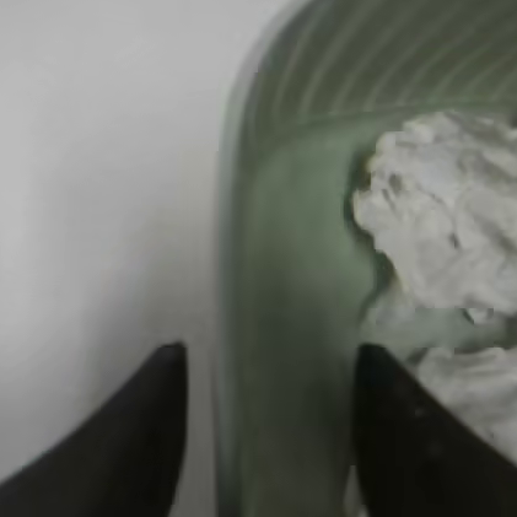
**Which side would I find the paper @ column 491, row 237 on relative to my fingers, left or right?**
Right.

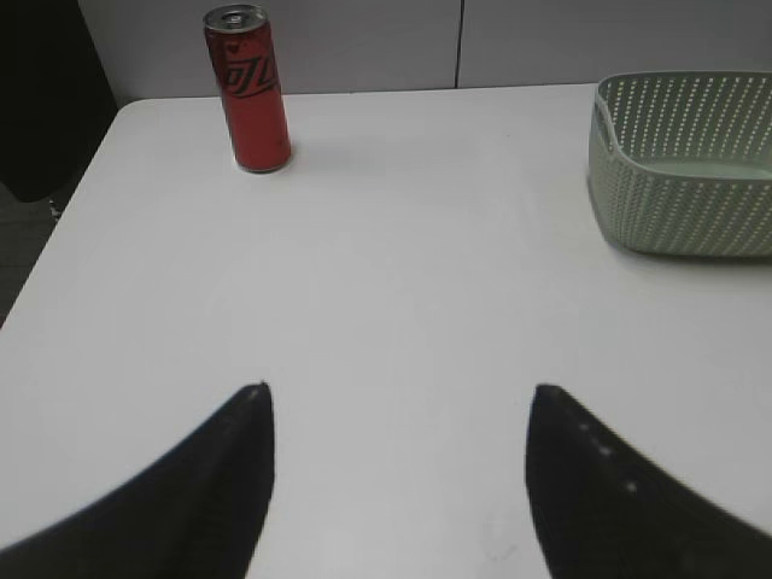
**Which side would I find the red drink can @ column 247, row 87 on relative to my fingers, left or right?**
Left.

